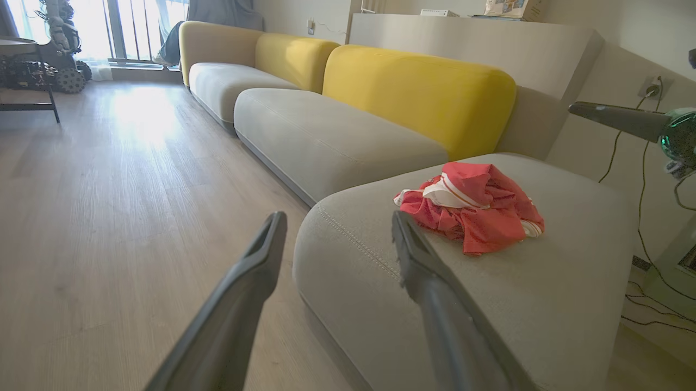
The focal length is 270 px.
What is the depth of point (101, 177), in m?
1.088
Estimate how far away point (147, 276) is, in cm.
71.8
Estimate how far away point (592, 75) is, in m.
1.110
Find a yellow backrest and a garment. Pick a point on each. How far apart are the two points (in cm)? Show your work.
Yellow backrest: pixel (446, 96), depth ≈ 112.2 cm
Garment: pixel (470, 204), depth ≈ 43.9 cm
Offset in the image plane ≈ 46.8 cm
Depth offset = 112.2 - 43.9 = 68.3 cm
Distance = √(offset in the image plane² + depth offset²) = √(46.8² + 68.3²) = 82.8 cm
